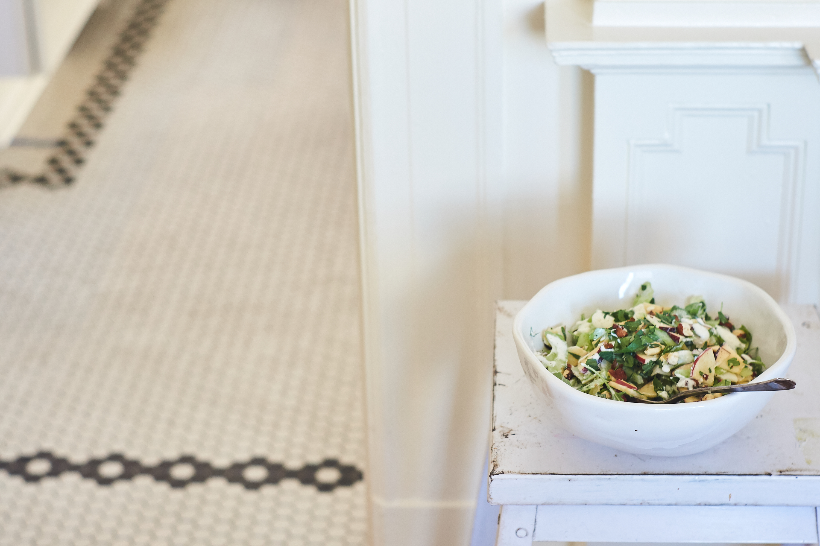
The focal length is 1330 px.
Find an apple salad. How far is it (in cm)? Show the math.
Position in the image: (650, 351)
Edge pixels: (539, 352), (757, 351)
Size in the image = sqrt((757 - 539)**2 + (352 - 351)**2) = 218 px
Real size ~ 22.0 cm
Distance = focal length * real size / size in the image = 1330 * 22.0 / 218 = 134.2 cm
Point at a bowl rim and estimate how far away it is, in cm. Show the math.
Position in the image: (655, 408)
Edge pixels: (517, 344), (795, 337)
Size in the image = sqrt((795 - 517)**2 + (344 - 337)**2) = 278 px
Real size ~ 27.5 cm
Distance = focal length * real size / size in the image = 1330 * 27.5 / 278 = 131.6 cm
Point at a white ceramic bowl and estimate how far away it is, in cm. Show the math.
Position in the image: (655, 417)
Edge pixels: (517, 348), (790, 361)
Size in the image = sqrt((790 - 517)**2 + (361 - 348)**2) = 273 px
Real size ~ 27.2 cm
Distance = focal length * real size / size in the image = 1330 * 27.2 / 273 = 132.5 cm
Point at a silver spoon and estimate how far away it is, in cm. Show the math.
Position in the image: (728, 389)
Edge pixels: (635, 401), (795, 383)
Size in the image = sqrt((795 - 635)**2 + (401 - 383)**2) = 161 px
Real size ~ 15.1 cm
Distance = focal length * real size / size in the image = 1330 * 15.1 / 161 = 124.7 cm
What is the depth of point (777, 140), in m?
1.628
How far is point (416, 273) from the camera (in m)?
1.786
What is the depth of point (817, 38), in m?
1.514
